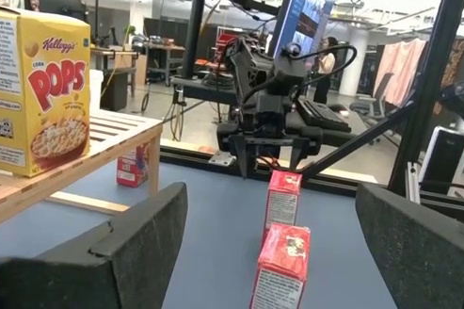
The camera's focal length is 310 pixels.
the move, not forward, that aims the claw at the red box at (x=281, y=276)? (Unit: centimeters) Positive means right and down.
2.0, 13.5
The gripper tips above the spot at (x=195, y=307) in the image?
yes
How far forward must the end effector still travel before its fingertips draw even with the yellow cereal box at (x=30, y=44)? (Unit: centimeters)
13.0
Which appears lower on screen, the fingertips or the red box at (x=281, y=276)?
the red box at (x=281, y=276)
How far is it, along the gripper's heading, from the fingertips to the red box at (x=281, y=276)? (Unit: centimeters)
10.3
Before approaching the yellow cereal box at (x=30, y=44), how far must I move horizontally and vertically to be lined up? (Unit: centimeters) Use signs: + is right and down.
-16.5, -4.7
